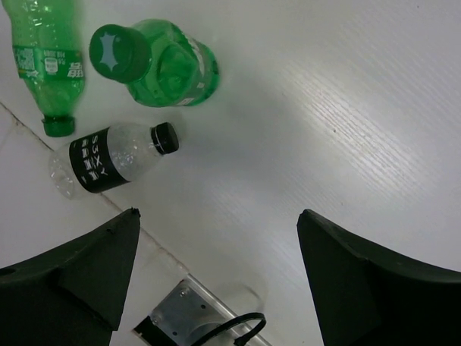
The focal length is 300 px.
- Rebuilding this photo as paper cutout layers, should the upright green bottle at 157,62 be placed in front of the dark-label bottle at 112,161?
- Yes
- Discarding the one that sits lower in the picture, which of the upright green bottle at 157,62 or the dark-label bottle at 112,161 is kept?
- The upright green bottle
- Should someone behind the camera, looking the same way, grab the upright green bottle at 157,62 with their left or right hand to avoid reaching across their body?
- Left
- When laying out callouts, which side of the dark-label bottle at 112,161, left or right, is nearer the gripper?
- Right
